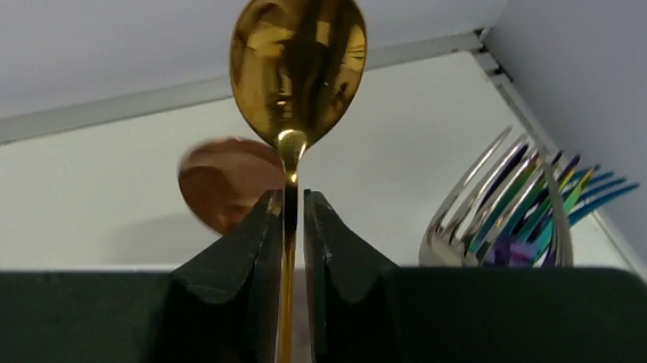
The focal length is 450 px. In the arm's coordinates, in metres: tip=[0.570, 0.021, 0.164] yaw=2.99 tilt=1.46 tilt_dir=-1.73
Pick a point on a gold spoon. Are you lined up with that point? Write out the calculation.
Gold spoon: pixel (299, 38)
Spot straight below the gripper: (266, 314)
Error right in the image ≈ -0.002 m
Error up in the image ≈ 0.040 m
Image right, in the arm's axes = (cos(yaw), sin(yaw)) = (cos(2.99), sin(2.99)) = (-0.989, 0.151)
Image up, in the arm's axes = (-sin(yaw), cos(yaw)) = (-0.151, -0.989)
Move = error right * image right + error up * image up = -0.002 * (-0.989, 0.151) + 0.040 * (-0.151, -0.989) = (-0.004, -0.040) m
Goal = tip + move = (0.570, 0.021) + (-0.004, -0.040) = (0.566, -0.019) m
Length of the move = sqrt((-0.004)^2 + (-0.040)^2) = 0.040 m
Lined up (within 0.02 m)? 0.040 >= 0.02, so no
